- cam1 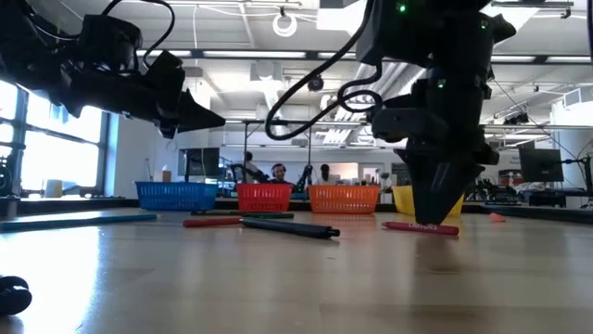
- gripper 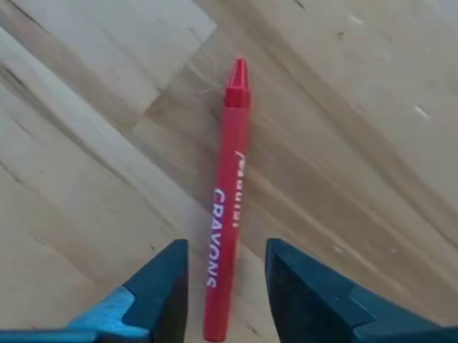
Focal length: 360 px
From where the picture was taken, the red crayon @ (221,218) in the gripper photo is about 11.0 centimetres away.
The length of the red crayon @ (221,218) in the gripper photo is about 8.9 centimetres.
